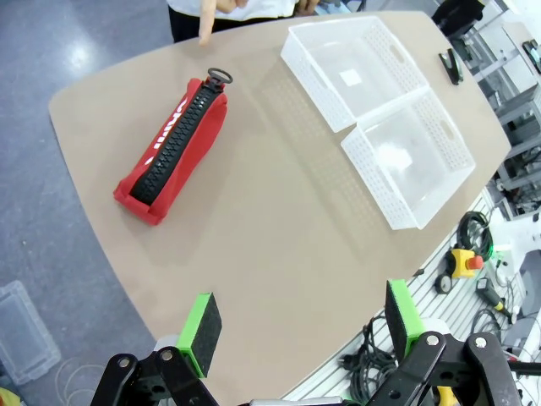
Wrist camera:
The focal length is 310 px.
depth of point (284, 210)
48.4 centimeters.

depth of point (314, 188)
51.3 centimeters.

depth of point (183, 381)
8.3 centimeters.

